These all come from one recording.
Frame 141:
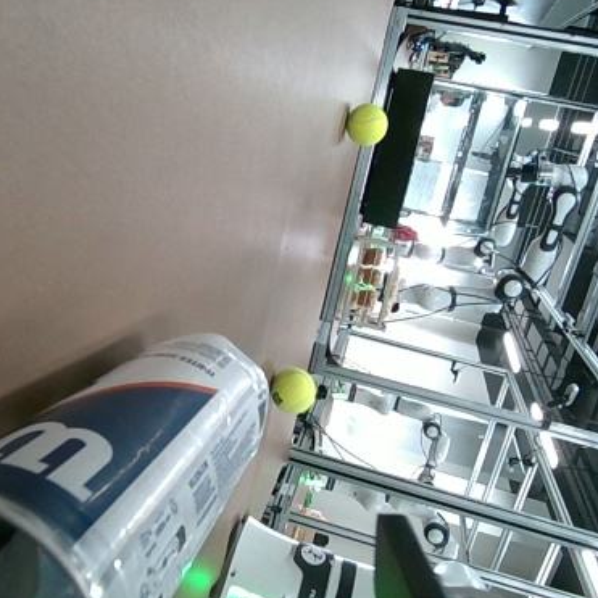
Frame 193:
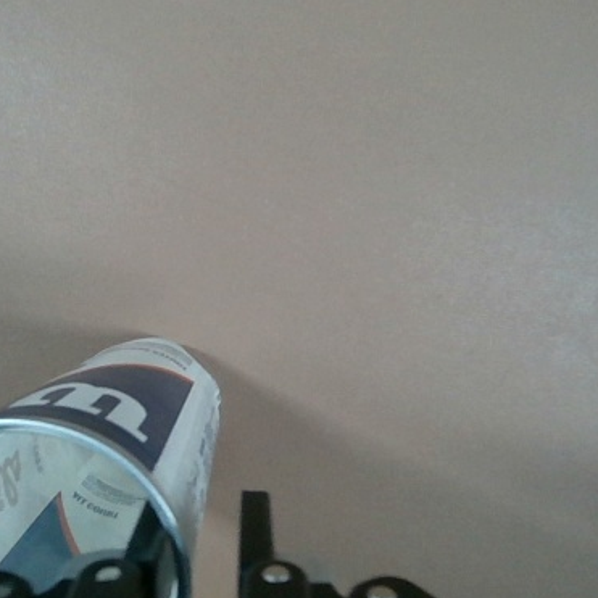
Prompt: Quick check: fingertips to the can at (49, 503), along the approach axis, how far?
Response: 1.7 inches ahead.

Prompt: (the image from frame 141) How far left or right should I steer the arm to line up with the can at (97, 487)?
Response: Just about 1.1 inches to the left.

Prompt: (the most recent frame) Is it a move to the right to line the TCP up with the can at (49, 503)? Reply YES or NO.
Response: NO

